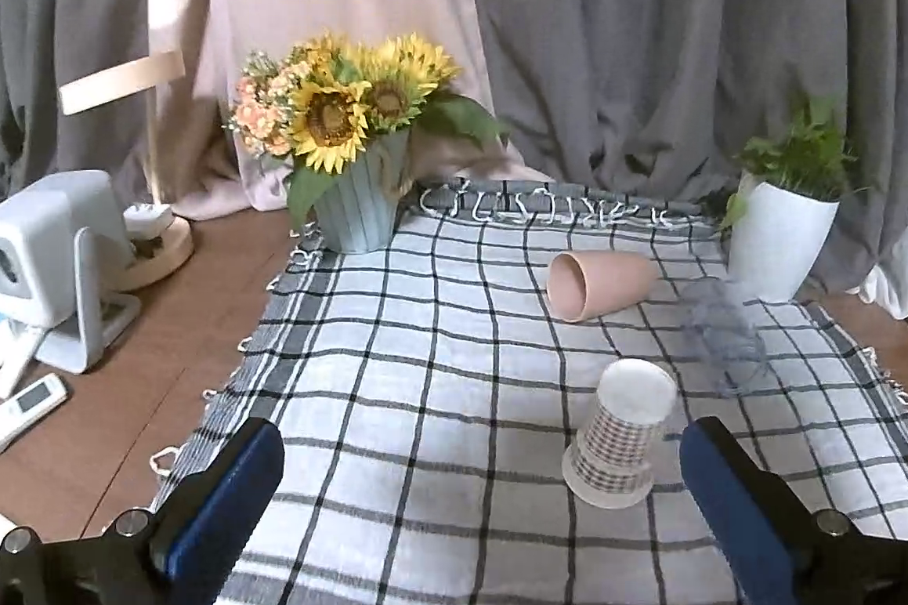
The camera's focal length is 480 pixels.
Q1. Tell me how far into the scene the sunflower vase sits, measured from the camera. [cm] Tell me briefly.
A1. Approximately 44.5 centimetres.

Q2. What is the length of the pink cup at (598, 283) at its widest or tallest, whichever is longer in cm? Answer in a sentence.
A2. I'd guess 12.2 centimetres.

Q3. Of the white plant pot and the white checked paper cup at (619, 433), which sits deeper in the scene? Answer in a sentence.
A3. My answer is the white plant pot.

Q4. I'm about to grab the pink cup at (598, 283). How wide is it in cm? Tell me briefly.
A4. Close to 6.8 centimetres.

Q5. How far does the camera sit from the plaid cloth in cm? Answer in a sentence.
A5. That's 41.5 centimetres.

